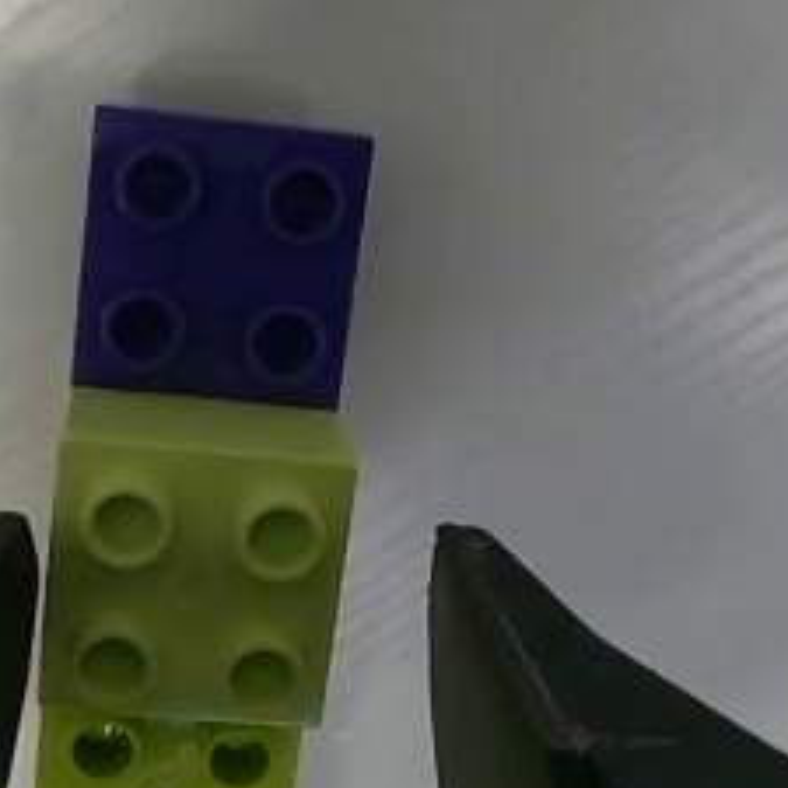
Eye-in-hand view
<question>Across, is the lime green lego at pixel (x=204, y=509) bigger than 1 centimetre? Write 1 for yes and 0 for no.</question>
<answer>1</answer>
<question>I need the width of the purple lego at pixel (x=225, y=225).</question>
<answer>3.0 centimetres</answer>
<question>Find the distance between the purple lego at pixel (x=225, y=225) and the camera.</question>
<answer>15.2 centimetres</answer>
